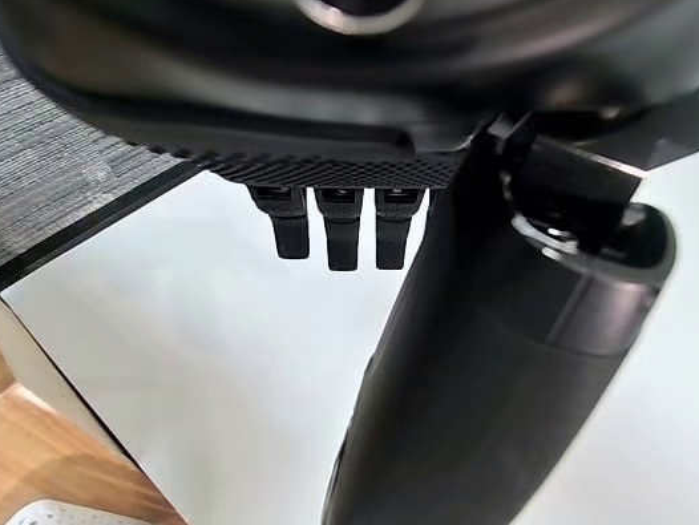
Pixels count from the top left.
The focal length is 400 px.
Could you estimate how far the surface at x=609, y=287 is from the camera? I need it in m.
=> approximately 0.048 meters
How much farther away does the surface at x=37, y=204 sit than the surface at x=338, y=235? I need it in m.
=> approximately 0.472 meters
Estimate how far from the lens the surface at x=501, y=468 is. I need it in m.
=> approximately 0.061 meters
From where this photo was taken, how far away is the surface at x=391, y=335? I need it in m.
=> approximately 0.067 meters
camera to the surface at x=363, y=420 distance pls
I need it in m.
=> approximately 0.070 meters
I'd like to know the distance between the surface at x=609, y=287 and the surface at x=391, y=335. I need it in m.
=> approximately 0.033 meters
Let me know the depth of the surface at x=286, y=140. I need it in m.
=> approximately 0.061 meters
